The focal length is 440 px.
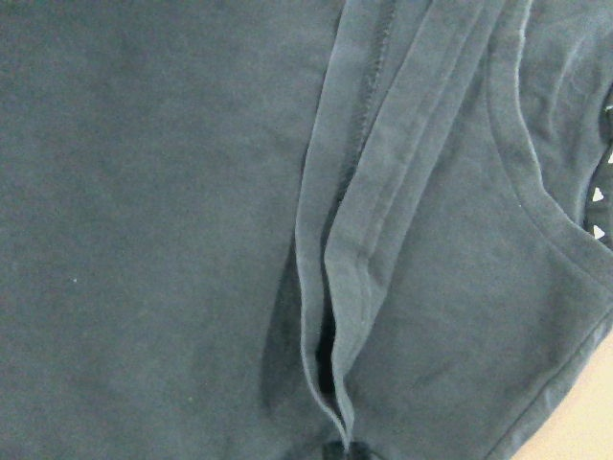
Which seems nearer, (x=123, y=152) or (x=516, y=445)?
(x=123, y=152)

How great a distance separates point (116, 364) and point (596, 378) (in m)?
0.220

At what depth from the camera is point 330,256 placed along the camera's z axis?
0.186m

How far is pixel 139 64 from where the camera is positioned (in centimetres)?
17.1

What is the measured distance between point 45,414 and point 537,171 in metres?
0.229

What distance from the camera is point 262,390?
0.593 ft

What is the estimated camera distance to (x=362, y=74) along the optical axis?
0.642 ft

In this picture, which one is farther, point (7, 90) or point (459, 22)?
point (459, 22)

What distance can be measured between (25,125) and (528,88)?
0.216 m

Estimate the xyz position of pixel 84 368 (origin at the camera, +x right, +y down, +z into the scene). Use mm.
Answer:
(-80, 50, 159)

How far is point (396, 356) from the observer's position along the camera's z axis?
19.5 centimetres

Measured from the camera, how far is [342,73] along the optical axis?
0.638 feet

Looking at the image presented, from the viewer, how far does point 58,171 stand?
0.526 ft

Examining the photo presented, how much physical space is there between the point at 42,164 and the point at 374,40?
0.144 m

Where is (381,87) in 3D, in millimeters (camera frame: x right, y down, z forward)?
(33, -62, 196)

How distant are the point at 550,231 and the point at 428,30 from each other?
0.360 ft

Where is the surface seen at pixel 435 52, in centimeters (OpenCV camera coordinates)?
(5.8, -8.0, 20.0)

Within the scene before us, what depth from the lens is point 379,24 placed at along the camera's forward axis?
199 millimetres

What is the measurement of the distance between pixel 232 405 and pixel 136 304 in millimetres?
56

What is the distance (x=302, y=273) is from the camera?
18.4cm
